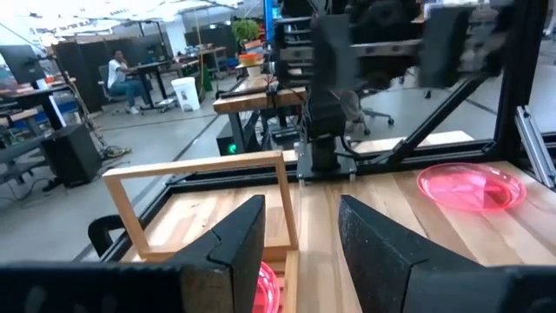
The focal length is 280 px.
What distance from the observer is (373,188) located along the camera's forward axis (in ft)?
1.83

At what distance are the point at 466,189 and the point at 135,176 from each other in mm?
542

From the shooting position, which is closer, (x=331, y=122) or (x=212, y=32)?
(x=331, y=122)

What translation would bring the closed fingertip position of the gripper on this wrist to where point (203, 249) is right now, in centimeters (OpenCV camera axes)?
(-2.7, 0.1, -4.7)

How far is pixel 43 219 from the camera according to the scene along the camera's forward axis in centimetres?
248.8

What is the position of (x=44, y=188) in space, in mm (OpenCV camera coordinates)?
(-2605, 324, 3085)

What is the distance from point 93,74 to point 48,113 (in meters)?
2.17

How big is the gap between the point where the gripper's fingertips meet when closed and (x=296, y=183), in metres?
0.52

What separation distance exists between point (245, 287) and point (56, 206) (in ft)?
11.16

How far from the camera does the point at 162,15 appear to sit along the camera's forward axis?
16.753 feet

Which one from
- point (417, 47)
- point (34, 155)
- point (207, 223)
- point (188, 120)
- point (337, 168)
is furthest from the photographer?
point (188, 120)

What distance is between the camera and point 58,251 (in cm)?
200.3

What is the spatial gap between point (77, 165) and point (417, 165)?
11.262 ft

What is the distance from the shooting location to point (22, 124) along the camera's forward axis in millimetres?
3183

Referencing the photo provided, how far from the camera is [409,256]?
0.06 m

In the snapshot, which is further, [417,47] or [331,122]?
[331,122]

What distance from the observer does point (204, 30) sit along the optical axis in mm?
5323

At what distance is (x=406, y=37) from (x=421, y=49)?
1.9cm

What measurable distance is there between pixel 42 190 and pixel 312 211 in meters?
3.73

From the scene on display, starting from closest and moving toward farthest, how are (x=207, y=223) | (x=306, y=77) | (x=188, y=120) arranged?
(x=306, y=77)
(x=207, y=223)
(x=188, y=120)

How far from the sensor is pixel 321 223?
48.5 centimetres

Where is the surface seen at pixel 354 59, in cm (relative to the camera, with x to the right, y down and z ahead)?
(6.1, -8.2, 23.3)

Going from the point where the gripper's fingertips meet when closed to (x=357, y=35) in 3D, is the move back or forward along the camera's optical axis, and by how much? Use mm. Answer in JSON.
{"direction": "forward", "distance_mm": 122}

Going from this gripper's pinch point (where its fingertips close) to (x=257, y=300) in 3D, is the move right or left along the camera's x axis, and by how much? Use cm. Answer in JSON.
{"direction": "left", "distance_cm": 3.9}

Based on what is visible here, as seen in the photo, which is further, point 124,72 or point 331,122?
point 124,72

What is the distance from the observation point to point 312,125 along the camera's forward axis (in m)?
0.56

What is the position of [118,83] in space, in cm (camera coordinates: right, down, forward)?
(-307.9, -143.2, 533.2)
